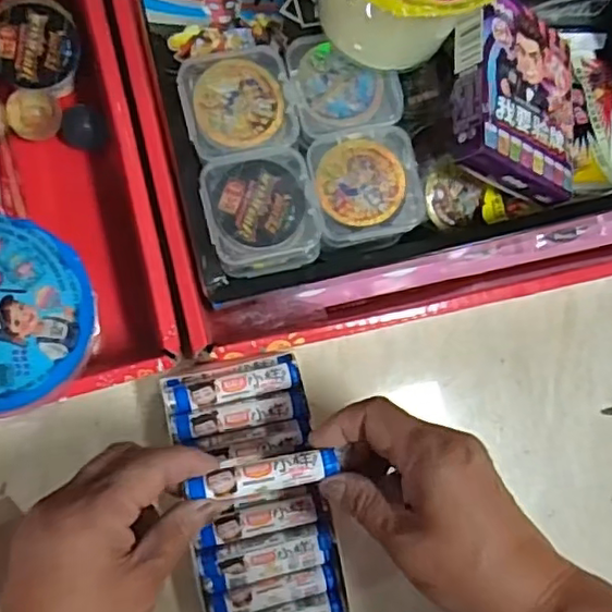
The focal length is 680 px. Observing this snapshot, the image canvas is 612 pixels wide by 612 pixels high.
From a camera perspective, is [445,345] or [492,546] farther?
[445,345]

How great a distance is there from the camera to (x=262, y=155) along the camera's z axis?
34.8 centimetres

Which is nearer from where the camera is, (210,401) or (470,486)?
(470,486)

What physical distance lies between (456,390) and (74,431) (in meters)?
0.255

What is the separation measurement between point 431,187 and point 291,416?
0.156 metres

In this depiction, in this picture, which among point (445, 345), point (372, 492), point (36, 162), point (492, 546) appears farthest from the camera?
point (445, 345)

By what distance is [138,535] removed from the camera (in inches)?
11.98

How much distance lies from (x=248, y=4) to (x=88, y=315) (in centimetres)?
18.7

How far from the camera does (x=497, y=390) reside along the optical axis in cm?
47.8

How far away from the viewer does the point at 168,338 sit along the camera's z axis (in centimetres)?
33.4

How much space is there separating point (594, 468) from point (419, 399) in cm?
14.3

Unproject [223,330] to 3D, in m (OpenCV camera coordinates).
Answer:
(-0.046, 0.014, 0.374)

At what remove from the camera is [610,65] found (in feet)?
1.431

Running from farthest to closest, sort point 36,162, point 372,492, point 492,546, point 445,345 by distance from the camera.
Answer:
1. point 445,345
2. point 36,162
3. point 372,492
4. point 492,546

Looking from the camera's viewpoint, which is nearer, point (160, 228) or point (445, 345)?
point (160, 228)

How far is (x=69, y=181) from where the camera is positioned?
393 mm

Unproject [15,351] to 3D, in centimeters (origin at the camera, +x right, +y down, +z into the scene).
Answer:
(-13.7, 2.1, 31.5)

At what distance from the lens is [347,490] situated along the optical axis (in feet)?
1.100

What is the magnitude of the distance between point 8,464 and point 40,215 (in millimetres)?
157

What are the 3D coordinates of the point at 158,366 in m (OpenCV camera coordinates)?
(-0.073, 0.030, 0.333)

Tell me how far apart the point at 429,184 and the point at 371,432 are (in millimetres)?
149

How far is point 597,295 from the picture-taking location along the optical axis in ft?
1.629

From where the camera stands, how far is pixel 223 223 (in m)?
0.338
